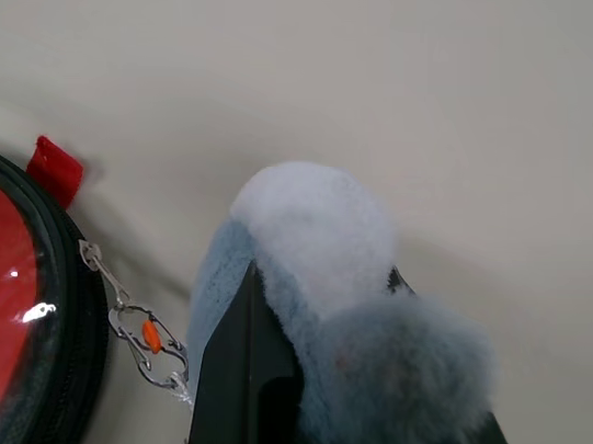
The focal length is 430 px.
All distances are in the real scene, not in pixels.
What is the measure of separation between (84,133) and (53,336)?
103mm

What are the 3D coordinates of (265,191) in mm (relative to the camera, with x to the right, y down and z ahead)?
(-7, -7, 93)

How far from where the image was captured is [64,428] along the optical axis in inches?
5.39

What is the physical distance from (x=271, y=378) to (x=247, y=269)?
2.2cm

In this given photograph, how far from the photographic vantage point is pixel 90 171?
0.190 metres

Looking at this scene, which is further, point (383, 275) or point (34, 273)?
point (34, 273)

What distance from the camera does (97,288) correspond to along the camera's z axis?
15.6 centimetres

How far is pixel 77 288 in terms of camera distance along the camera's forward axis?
14.6 centimetres

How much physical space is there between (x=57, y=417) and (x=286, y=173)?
0.368 feet

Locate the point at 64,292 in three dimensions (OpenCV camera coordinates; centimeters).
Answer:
(-8.0, 2.4, 14.3)

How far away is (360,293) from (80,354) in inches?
4.59

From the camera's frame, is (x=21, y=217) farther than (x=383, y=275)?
Yes

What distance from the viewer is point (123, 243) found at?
176 millimetres

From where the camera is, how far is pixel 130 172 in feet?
0.633

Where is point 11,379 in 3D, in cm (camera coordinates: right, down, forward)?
(-9.4, 5.2, 13.6)

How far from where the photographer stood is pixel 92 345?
147mm

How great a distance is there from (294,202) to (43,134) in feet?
0.552

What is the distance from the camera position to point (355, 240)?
2.94 inches

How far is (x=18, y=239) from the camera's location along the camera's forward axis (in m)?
0.151

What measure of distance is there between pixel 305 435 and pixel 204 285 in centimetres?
5.2

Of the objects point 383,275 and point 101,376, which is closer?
point 383,275
